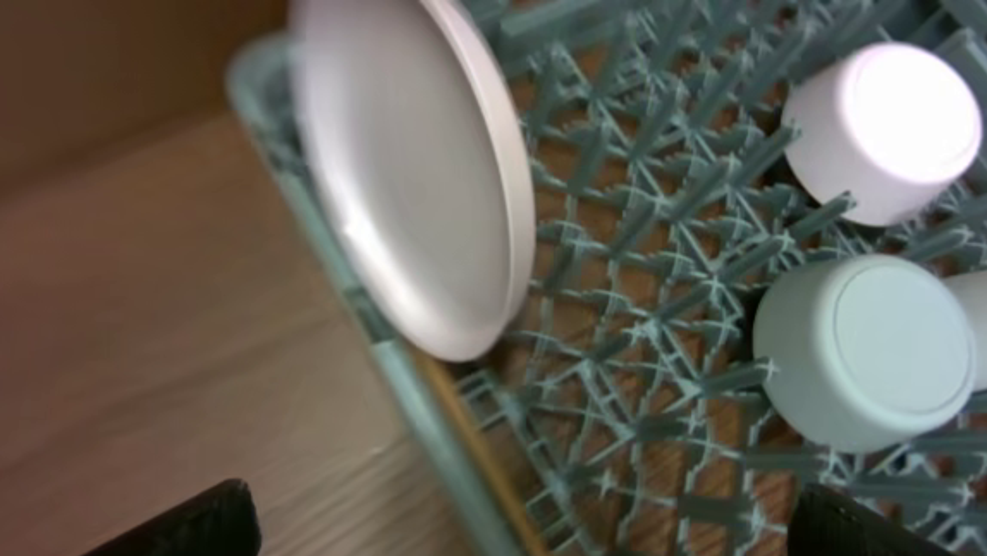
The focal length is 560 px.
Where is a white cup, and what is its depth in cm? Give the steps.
Location: (882, 112)
Edges: (840, 62), (926, 205)
Apparent size = √((926 − 840)² + (205 − 62)²) = 167 px
Real size ≈ 10.5 cm
Depth = focal length × real size ÷ apparent size = 560 × 10.5 ÷ 167 = 35.2 cm
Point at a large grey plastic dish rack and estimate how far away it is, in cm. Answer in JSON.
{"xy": [657, 465], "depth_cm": 34.6}
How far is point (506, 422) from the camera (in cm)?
33.4
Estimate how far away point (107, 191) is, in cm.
35.2
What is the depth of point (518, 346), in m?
0.35
